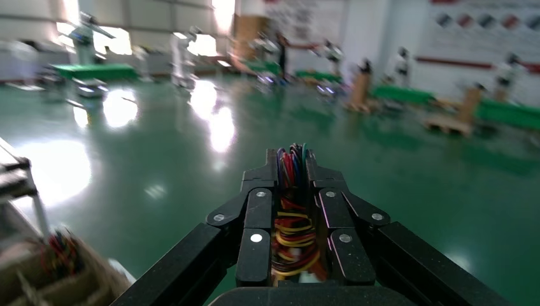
Find which of the spot at <479, 273> and the spot at <40, 284> lies farther from the camera.
(A) the spot at <40, 284> (B) the spot at <479, 273>
Answer: (B)
Please tell me the depth of the spot at <114, 287> as seen from the camera.
(A) 0.343 m (B) 0.154 m (C) 0.230 m (D) 0.511 m
Answer: (D)
Camera distance of the spot at <71, 234>?
(A) 0.951 m (B) 0.565 m (C) 1.601 m
Answer: (B)
Along the viewing direction, how far away is the spot at <97, 289>?
(A) 0.549 m (B) 0.975 m (C) 0.310 m (D) 0.175 m
Answer: (A)
what is distance of the spot at <98, 275> to the camera
(A) 1.193 m (B) 0.539 m (C) 0.802 m (D) 1.774 m
Answer: (B)
